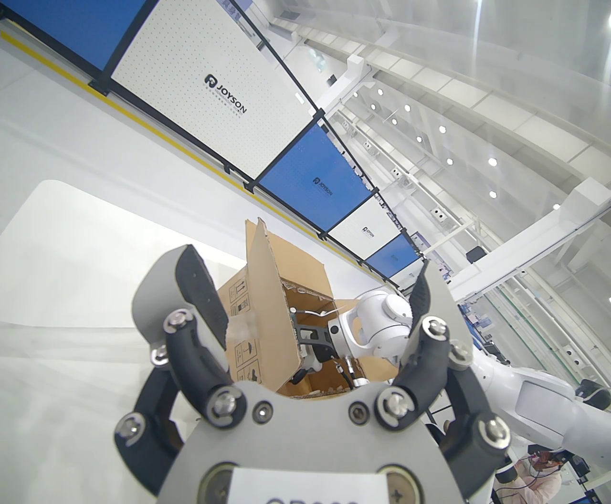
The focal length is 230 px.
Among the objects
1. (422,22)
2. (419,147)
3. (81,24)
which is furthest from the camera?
(419,147)

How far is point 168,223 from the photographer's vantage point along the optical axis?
1.434 meters

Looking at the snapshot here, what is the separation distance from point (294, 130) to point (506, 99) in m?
4.986

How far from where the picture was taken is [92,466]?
0.231 meters

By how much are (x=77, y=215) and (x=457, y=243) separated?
24.105 feet

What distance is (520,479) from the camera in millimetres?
1342

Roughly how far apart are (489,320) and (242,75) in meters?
7.779

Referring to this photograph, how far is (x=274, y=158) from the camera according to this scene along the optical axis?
253.6cm

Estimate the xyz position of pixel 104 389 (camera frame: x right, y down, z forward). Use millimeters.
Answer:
(-278, 185, 286)

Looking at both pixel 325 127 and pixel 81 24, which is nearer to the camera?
pixel 81 24

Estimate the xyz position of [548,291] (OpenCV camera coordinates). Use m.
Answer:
(5.939, 0.987, 5.287)

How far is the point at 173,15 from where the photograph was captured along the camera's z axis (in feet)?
4.964

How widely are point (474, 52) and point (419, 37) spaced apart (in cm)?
133.2

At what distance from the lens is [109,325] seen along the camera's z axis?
33.9cm

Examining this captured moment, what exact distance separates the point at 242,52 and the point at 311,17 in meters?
6.978

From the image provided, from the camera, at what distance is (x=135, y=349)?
346 mm

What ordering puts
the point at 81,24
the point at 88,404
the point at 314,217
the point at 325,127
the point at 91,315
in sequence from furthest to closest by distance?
the point at 314,217 > the point at 325,127 > the point at 81,24 > the point at 91,315 > the point at 88,404

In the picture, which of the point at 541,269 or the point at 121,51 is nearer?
the point at 121,51

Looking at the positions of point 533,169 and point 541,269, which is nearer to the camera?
point 533,169

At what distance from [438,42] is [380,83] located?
6.830ft

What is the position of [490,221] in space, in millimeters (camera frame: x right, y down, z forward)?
(4766, -806, 5867)

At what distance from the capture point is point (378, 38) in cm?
557.3

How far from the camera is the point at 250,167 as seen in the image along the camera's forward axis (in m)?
2.529
